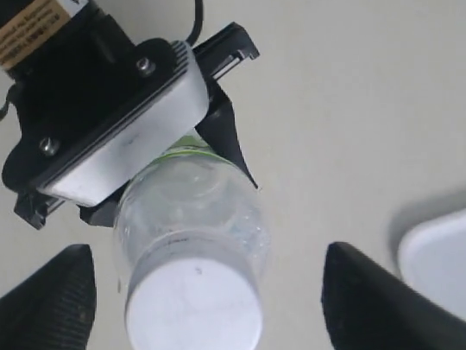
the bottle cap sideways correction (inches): left 0.2
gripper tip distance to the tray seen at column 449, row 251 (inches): 12.8
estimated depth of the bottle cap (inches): 4.6
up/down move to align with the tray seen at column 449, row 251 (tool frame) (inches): down 5.1
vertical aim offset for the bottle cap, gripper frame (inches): down 0.3
